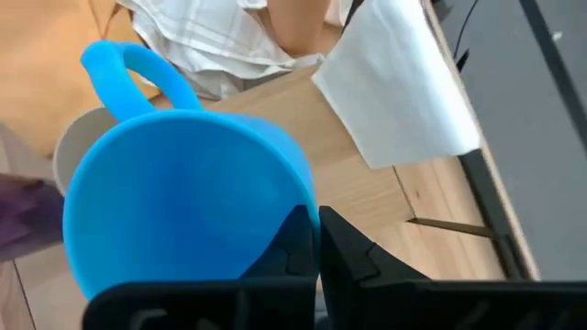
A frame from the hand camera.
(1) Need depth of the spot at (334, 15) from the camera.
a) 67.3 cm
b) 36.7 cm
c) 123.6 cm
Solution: b)
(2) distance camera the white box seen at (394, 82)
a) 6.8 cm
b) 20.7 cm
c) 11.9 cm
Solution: b)
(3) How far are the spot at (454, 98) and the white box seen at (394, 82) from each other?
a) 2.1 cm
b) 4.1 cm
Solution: b)
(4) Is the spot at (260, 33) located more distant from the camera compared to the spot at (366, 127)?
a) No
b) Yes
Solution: b)
